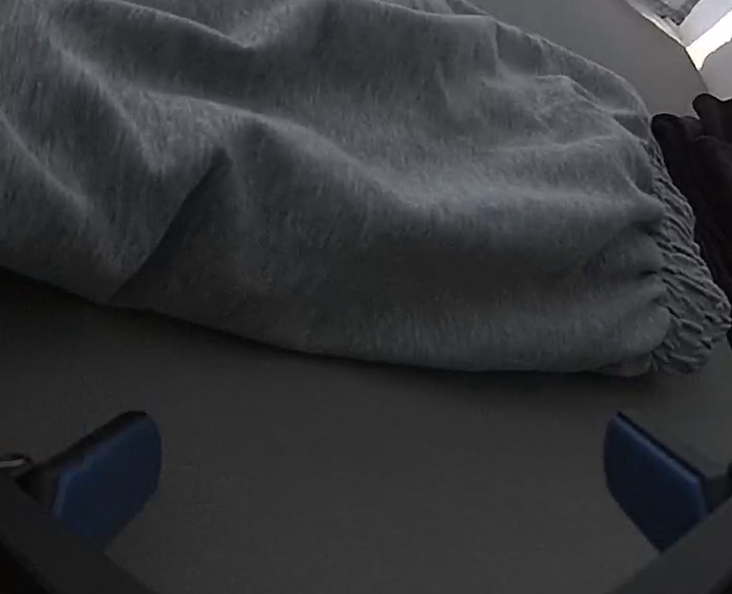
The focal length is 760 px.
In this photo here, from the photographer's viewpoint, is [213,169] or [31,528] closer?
[31,528]

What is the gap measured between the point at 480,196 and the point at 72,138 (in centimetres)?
13.0

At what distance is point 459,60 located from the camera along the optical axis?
281mm

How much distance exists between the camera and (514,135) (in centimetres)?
29.3

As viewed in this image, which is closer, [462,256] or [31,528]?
[31,528]

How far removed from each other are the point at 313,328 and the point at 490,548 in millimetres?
94

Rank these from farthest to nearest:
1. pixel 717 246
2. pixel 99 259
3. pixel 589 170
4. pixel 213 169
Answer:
pixel 717 246 > pixel 589 170 > pixel 213 169 > pixel 99 259

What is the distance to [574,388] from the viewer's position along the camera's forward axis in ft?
0.991

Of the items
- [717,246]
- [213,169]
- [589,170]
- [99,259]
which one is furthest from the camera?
[717,246]

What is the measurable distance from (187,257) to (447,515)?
0.376 ft

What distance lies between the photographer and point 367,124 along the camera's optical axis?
0.241 m

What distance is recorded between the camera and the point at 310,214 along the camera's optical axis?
192 millimetres

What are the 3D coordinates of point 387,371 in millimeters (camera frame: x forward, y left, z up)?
(241, -7, -24)

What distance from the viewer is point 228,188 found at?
0.597 feet

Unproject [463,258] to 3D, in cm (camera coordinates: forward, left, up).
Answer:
(22.6, -2.9, 1.1)

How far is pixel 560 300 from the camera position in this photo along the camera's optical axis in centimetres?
26.2

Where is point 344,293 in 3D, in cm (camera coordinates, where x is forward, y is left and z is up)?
(21.0, 0.6, 0.1)

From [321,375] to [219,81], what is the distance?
0.090 meters

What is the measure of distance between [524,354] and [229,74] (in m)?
0.137

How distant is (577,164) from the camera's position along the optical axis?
282mm

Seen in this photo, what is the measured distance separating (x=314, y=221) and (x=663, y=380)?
0.768 ft

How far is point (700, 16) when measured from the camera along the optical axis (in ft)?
2.073
